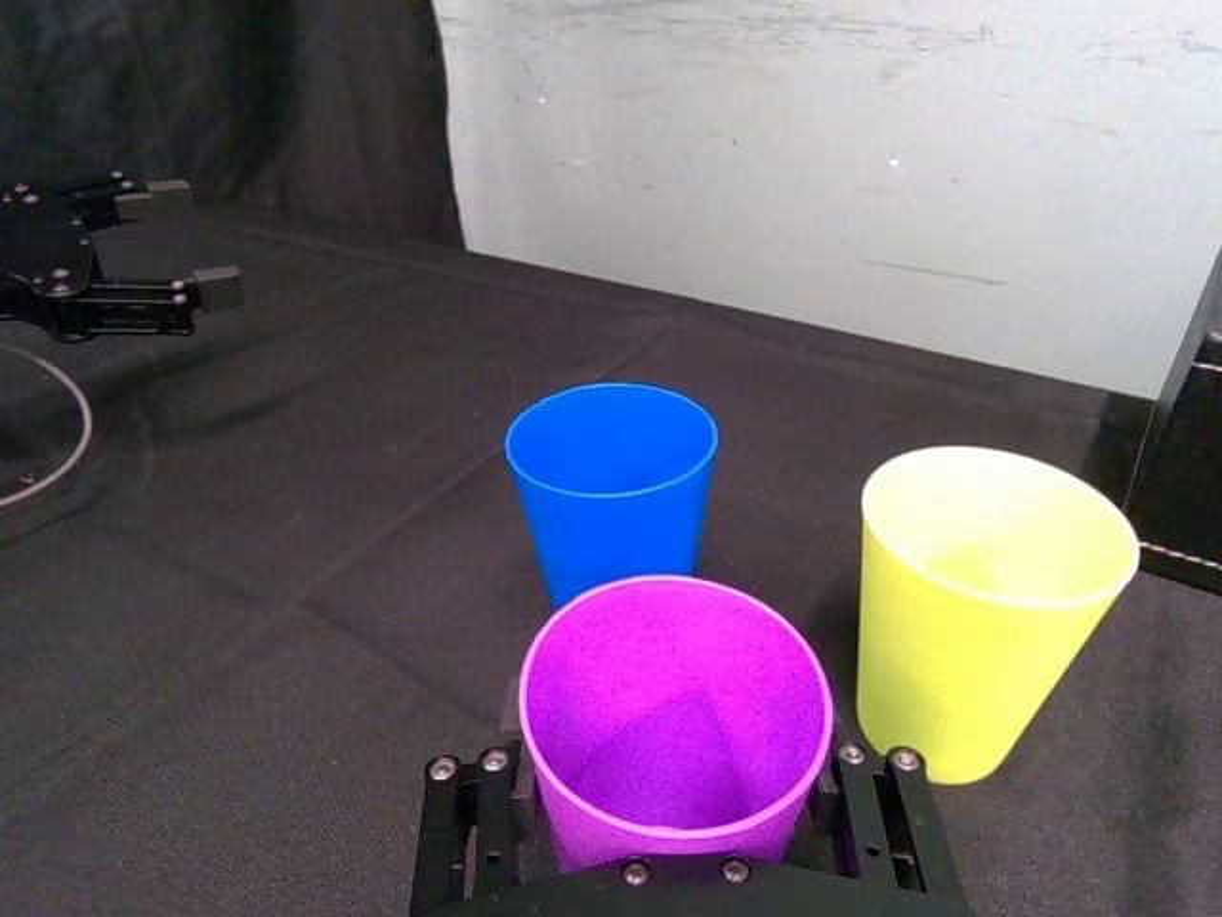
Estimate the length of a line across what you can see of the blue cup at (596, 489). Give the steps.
Actual size ~ 5.5 cm
Endpoints: (525, 507), (712, 461)
Size in the image = sqrt((712 - 525)**2 + (507 - 461)**2) = 193 px
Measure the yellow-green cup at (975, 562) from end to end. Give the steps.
Actual size ~ 9.1 cm
Endpoints: (861, 725), (1045, 464)
Size in the image = sqrt((1045 - 861)**2 + (725 - 464)**2) = 319 px
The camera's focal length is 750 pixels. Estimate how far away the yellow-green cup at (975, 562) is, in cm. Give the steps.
Distance from the camera = focal length * actual size / size in the image = 750 * 9.1 / 319 = 21.4 cm
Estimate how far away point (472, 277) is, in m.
0.574
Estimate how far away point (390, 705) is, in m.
0.247
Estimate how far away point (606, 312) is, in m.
0.507
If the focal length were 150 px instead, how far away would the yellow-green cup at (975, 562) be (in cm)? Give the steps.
Distance from the camera = focal length * actual size / size in the image = 150 * 9.1 / 319 = 4.3 cm
